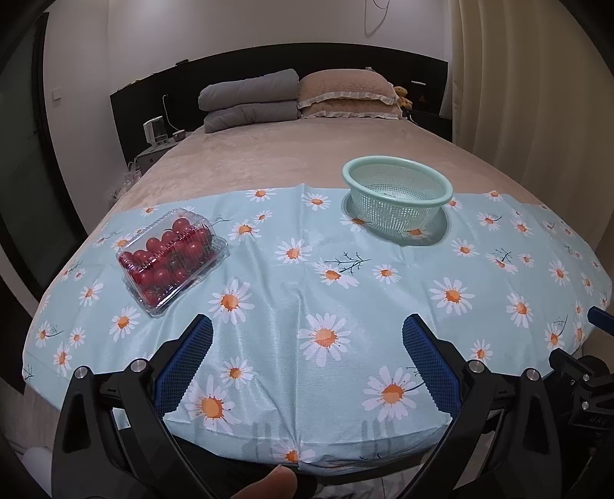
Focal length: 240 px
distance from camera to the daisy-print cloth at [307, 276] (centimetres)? Somewhere near 31.6 cm.
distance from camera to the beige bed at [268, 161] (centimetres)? Somewhere near 67.4 cm.
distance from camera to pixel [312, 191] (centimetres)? Somewhere near 48.7 cm.
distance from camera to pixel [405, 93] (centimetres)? Somewhere near 148.9 cm.
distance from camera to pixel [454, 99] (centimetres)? Somewhere near 127.0 cm.
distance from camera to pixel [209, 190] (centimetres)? Somewhere near 54.9 cm.
